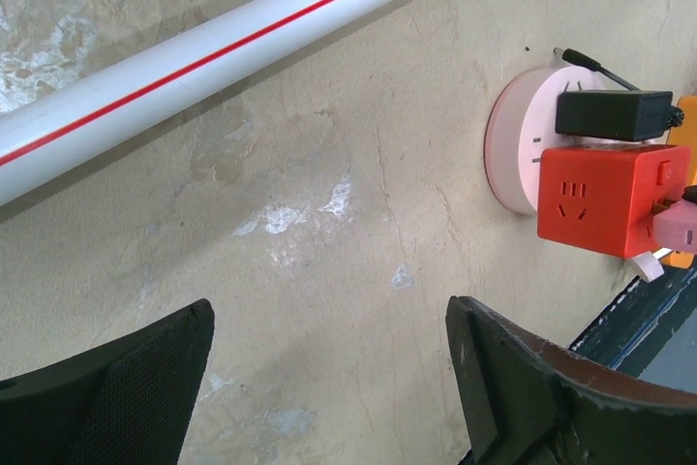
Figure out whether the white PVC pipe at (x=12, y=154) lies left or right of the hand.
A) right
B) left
B
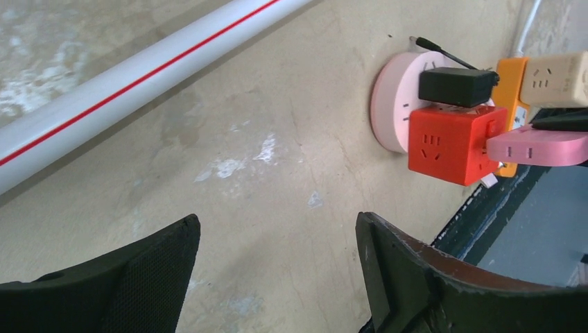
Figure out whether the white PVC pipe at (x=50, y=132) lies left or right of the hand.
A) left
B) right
A
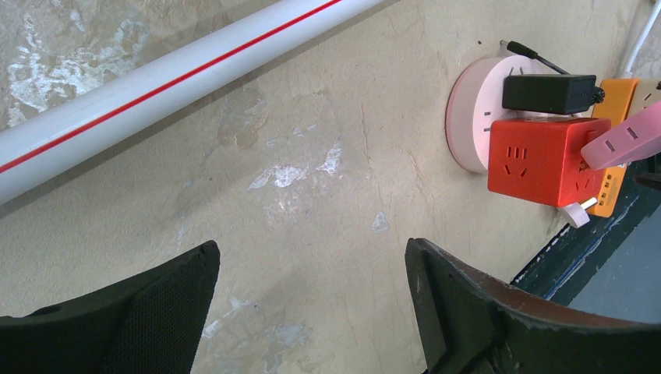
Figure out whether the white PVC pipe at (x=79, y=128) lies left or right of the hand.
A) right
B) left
B
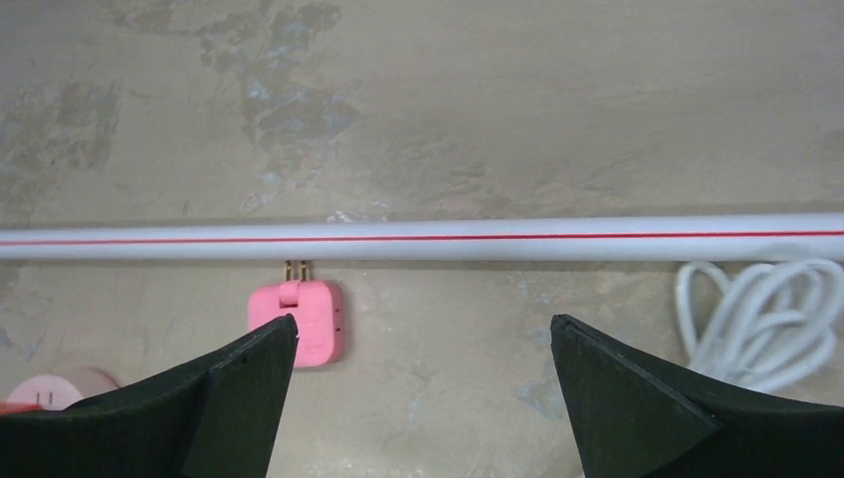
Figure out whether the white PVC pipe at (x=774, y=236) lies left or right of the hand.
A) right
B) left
A
